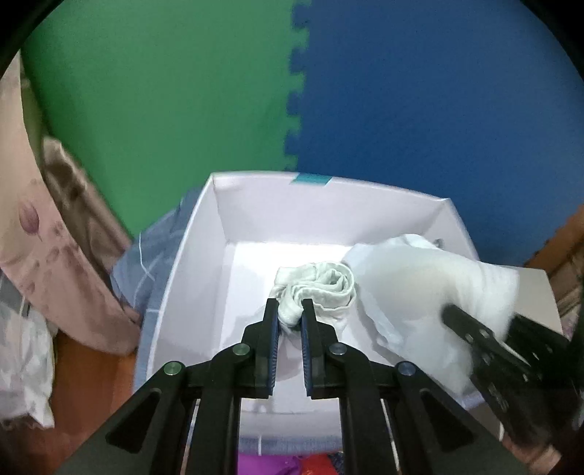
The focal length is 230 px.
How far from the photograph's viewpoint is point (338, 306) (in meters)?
0.14

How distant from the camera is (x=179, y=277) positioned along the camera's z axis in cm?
16.3

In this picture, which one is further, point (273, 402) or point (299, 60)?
point (299, 60)

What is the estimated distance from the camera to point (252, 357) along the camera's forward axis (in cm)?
7.5

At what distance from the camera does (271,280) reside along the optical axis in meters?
0.29

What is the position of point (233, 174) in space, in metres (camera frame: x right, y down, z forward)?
(-0.062, -0.080, 0.231)

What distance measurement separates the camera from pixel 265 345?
8.0cm

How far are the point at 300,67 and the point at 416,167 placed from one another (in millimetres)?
274

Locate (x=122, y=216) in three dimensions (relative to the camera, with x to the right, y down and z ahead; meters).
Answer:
(-0.462, -0.086, 0.486)

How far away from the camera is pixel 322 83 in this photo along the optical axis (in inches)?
10.65

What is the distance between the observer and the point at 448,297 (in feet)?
0.51

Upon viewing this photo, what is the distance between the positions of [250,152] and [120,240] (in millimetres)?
429

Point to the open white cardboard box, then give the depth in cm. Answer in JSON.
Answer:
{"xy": [204, 278], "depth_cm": 22.5}

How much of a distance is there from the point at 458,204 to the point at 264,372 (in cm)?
54.3

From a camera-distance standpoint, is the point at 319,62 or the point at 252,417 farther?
the point at 319,62

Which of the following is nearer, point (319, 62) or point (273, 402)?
point (273, 402)

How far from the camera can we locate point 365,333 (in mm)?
246

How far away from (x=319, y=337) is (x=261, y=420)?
0.569 ft
